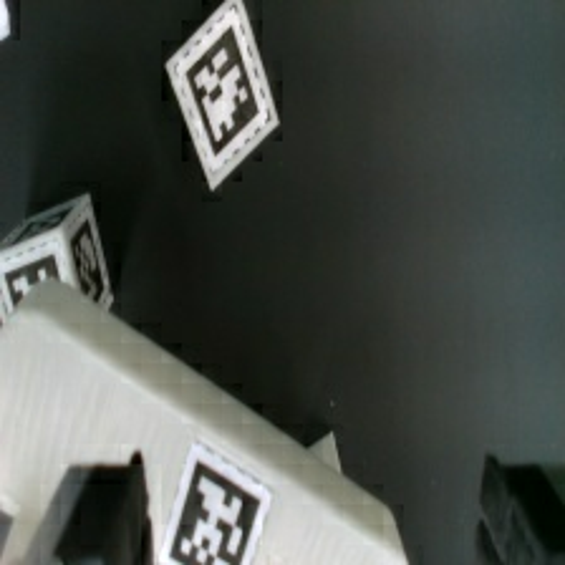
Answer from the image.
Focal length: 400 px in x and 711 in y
The z-distance from the camera to the spot at x=266, y=349 is 20.2 centimetres.
In camera coordinates, the spot at x=16, y=119 has a depth of 17.0 centimetres.
Between the spot at x=462, y=102 and the spot at x=387, y=523, the object deeper in the scene is the spot at x=462, y=102.
